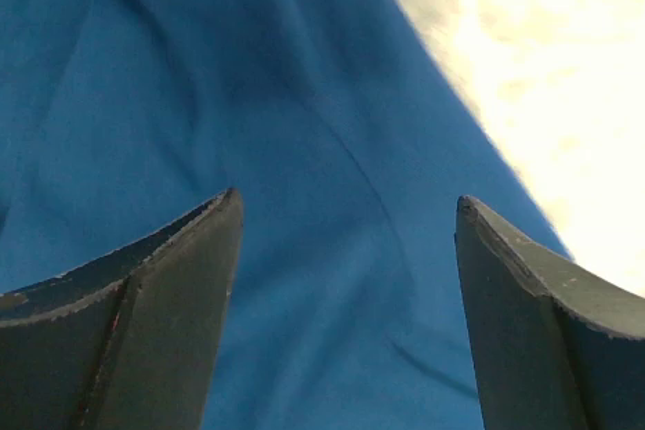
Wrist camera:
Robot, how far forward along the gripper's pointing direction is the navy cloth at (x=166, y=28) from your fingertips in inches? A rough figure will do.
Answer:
3 inches
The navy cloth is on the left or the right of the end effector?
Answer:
left
